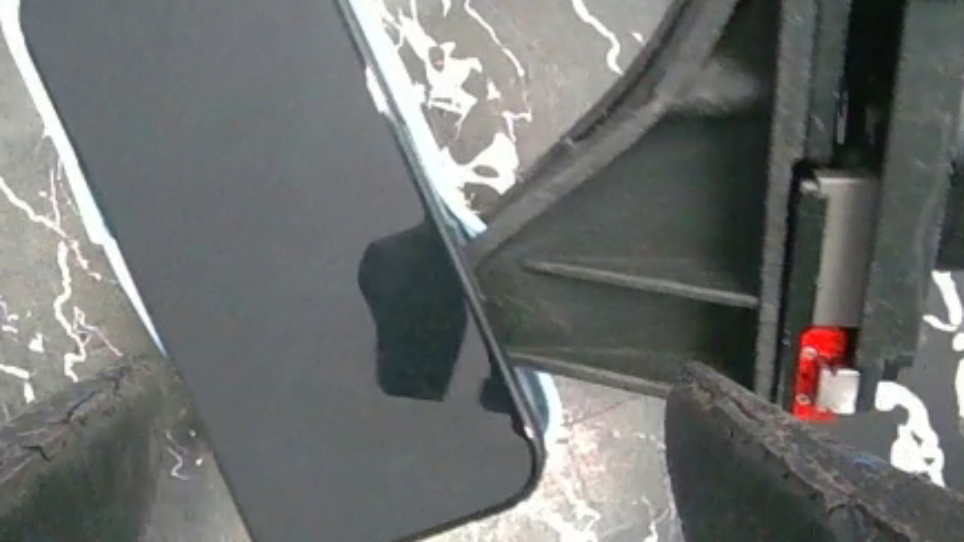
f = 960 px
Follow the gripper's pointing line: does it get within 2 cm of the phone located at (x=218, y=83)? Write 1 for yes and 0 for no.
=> 0
